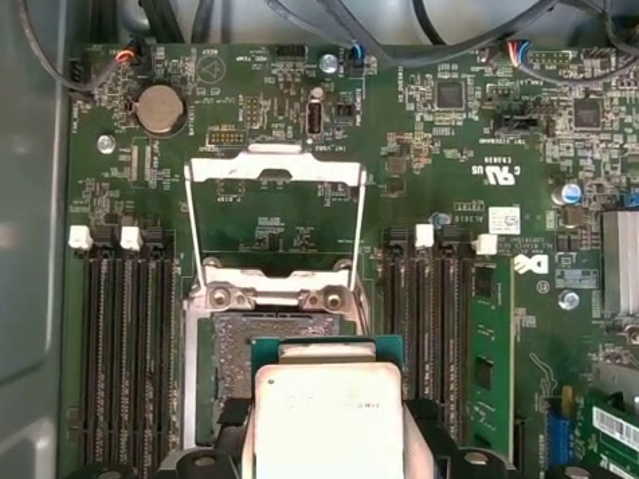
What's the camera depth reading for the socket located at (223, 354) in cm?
21.8 centimeters
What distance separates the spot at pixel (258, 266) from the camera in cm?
22.2 centimeters
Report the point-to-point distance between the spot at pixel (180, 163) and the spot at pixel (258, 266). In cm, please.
5.5 centimeters
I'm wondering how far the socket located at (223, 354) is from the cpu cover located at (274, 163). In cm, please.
8.2 centimeters
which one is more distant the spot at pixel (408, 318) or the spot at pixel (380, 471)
The spot at pixel (408, 318)
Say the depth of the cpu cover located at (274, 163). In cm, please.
22.1 centimeters
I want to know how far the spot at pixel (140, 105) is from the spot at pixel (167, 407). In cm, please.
12.5 centimeters
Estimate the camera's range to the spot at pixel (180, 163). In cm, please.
22.2 centimeters
